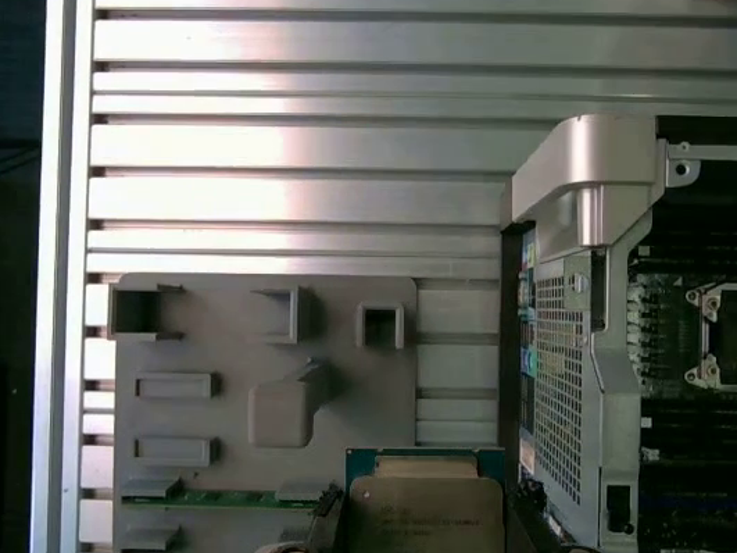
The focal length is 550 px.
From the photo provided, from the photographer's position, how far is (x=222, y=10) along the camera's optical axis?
0.423m

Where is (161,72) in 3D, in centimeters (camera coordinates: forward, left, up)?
(42.2, 15.5, 15.2)

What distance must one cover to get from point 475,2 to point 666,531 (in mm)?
384

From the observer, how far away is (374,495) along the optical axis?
15.0 cm

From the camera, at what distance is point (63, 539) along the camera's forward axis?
1.328 feet

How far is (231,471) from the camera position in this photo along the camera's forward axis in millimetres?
395

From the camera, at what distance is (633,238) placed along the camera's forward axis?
244mm

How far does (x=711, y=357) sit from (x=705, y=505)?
0.326ft

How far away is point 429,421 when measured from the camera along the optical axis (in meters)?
0.396

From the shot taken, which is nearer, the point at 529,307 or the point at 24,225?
the point at 529,307

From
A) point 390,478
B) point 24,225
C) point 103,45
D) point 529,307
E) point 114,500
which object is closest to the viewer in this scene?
point 390,478

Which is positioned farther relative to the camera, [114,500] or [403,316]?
[114,500]

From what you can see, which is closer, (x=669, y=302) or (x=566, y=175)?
(x=566, y=175)

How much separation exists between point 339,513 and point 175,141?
35.0cm

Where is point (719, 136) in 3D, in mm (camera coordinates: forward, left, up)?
(229, -150, 60)

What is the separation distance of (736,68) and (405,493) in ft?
1.386

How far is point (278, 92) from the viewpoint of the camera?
1.365 feet

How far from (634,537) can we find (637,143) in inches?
6.54

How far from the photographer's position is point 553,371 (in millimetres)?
300

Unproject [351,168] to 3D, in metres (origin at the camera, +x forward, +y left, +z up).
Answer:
(0.409, 0.012, 0.079)

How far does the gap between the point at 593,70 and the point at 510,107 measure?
2.71 inches

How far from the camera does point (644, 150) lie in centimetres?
22.9

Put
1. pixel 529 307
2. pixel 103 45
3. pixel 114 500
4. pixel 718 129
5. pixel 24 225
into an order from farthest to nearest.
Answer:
pixel 24 225 > pixel 103 45 > pixel 114 500 > pixel 529 307 > pixel 718 129
